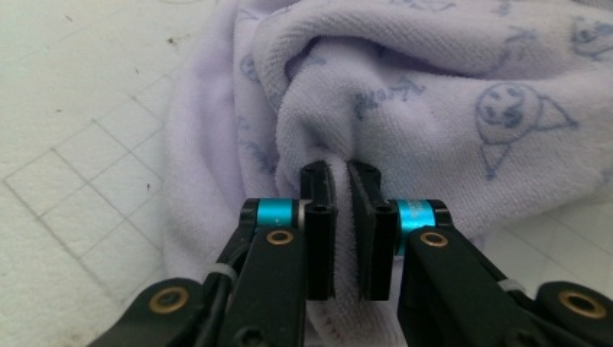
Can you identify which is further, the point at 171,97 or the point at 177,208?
the point at 171,97

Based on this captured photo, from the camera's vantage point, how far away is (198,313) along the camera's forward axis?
2.10 inches

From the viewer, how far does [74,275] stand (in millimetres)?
108

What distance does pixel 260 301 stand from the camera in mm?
53

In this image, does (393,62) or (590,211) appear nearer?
(393,62)

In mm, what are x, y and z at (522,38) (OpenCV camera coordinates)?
(70, -44, 101)

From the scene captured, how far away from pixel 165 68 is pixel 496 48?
0.480 ft

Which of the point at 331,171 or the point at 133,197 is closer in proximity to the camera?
the point at 331,171

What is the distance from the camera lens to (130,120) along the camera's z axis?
0.465 feet

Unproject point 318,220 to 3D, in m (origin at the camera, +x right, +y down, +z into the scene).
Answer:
(0.003, 0.012, 0.079)

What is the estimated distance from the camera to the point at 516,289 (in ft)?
0.200

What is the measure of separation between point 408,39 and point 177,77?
0.111m

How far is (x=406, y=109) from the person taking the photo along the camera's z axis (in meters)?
0.096

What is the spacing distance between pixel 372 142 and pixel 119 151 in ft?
0.350

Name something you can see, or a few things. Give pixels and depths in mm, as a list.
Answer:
- towel [434,93]: 100 mm

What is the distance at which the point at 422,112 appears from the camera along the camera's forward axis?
9.7cm

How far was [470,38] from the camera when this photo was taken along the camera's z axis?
0.328 feet

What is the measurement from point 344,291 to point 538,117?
3.14 inches
